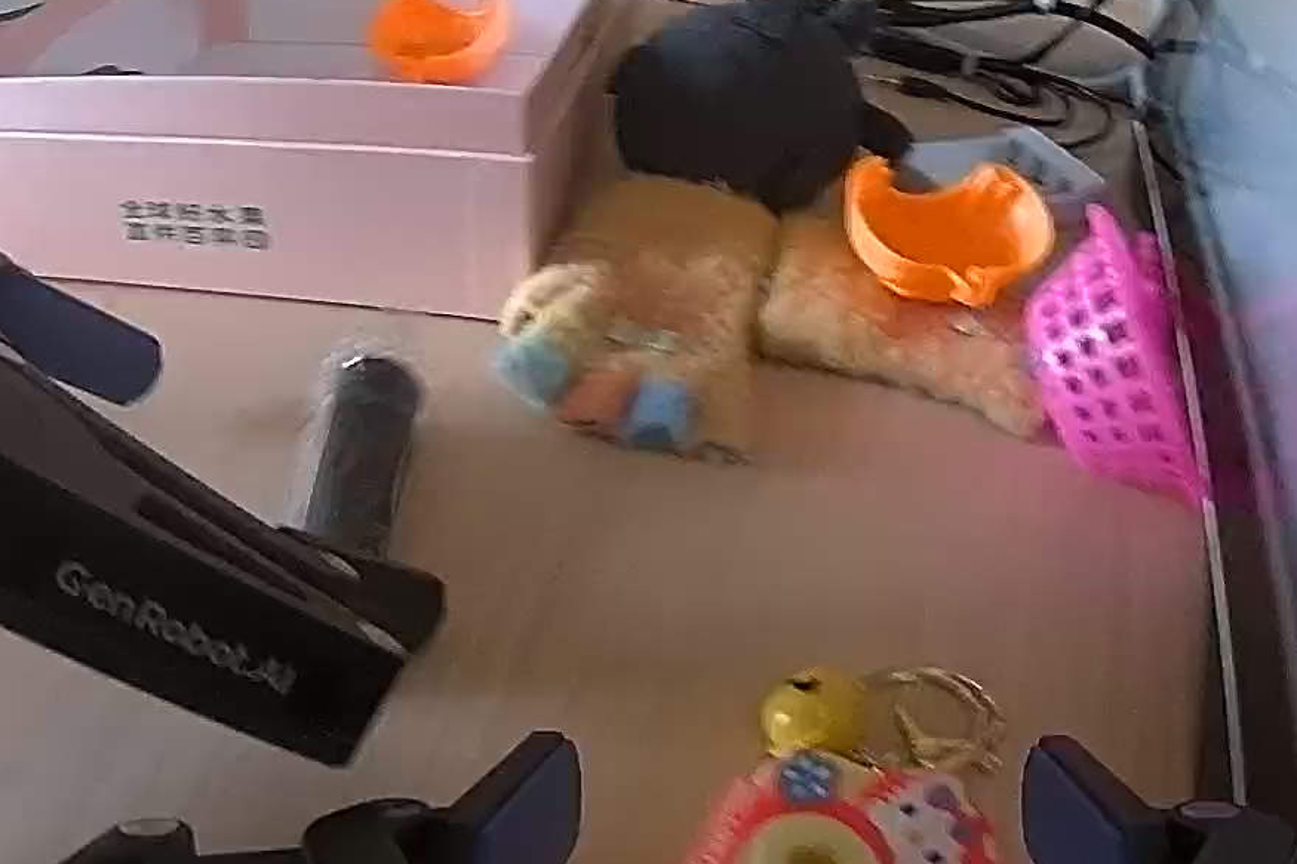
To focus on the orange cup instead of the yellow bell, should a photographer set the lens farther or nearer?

Farther.

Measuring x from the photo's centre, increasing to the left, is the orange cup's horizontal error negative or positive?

Negative.

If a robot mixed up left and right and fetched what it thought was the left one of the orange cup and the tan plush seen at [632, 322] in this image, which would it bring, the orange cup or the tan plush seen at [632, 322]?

The orange cup.

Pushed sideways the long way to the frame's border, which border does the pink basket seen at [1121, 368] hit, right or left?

Left.

